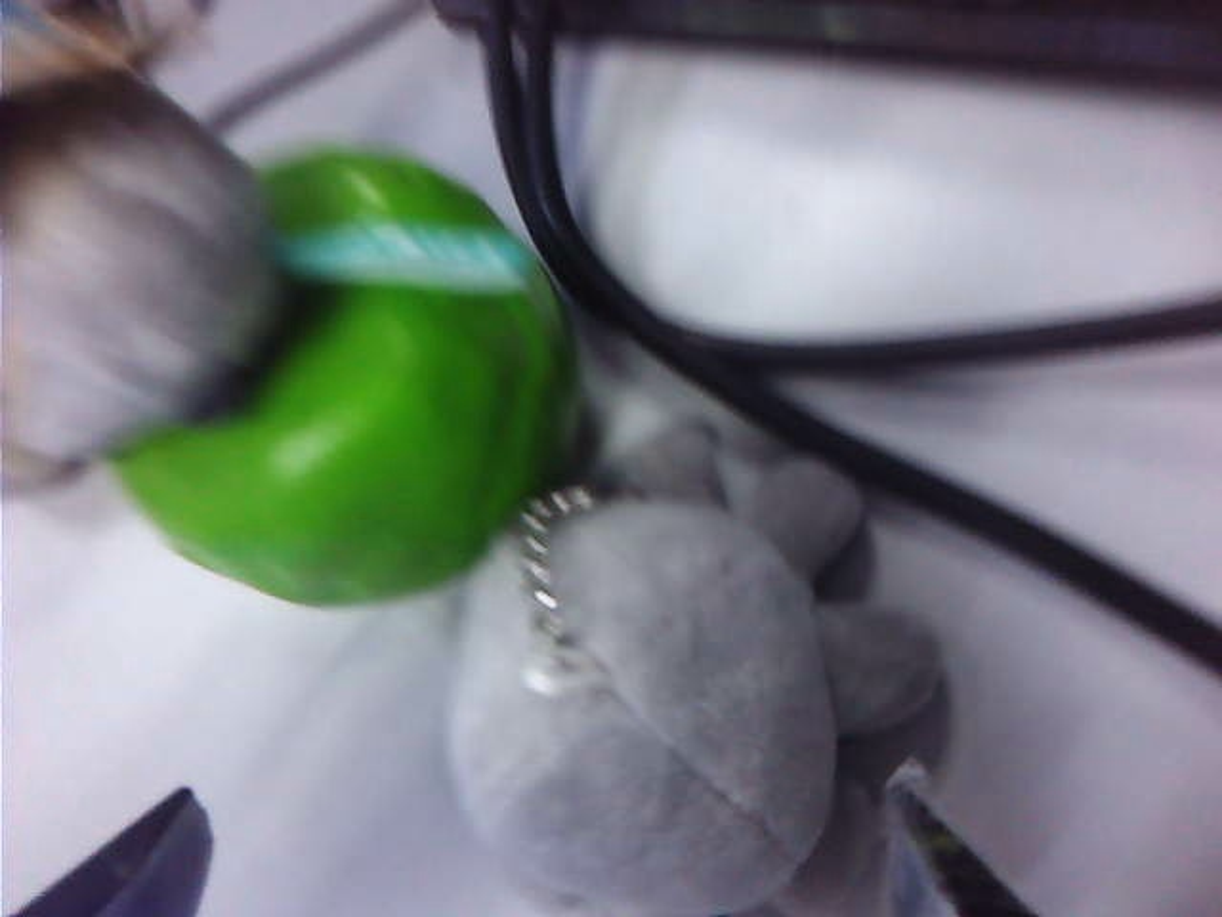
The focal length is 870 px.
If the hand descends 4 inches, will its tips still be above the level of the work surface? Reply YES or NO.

NO

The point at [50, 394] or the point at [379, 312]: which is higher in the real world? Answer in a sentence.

The point at [50, 394] is higher.

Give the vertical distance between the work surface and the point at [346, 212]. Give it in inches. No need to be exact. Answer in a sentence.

It's 3 inches up.

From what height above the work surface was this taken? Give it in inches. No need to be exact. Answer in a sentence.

It's 6 inches up.

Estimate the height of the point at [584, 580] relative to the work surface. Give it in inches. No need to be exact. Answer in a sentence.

Its height is 2 inches.

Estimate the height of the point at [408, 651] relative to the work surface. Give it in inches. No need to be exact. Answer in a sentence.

It's 0 inches up.

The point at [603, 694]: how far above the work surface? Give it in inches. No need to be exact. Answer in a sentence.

It's 2 inches up.

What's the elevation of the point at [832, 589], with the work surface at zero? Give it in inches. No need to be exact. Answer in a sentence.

It's 0 inches up.

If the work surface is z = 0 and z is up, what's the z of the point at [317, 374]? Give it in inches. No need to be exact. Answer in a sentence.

Its height is 3 inches.

